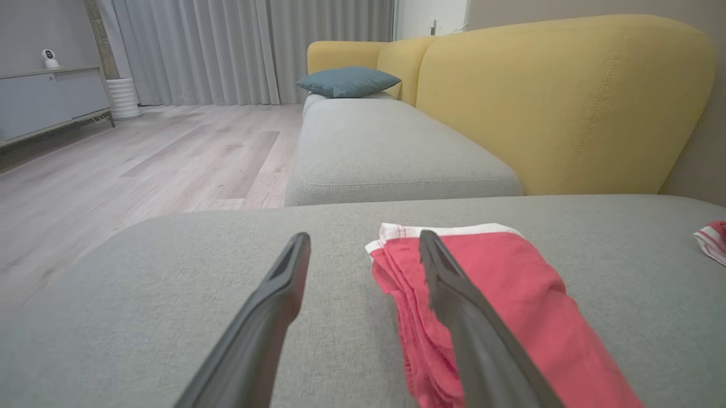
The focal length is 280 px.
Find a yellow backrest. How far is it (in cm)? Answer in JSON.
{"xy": [575, 94], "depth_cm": 55.0}
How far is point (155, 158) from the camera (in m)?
1.673
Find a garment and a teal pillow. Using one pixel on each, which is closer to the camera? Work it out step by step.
Garment: at (520, 284), depth ~ 19.0 cm
Teal pillow: at (354, 81), depth ~ 156.9 cm
Comparison: 19.0 < 156.9
Closer to the camera: garment
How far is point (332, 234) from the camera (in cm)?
34.6
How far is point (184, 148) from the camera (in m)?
1.844
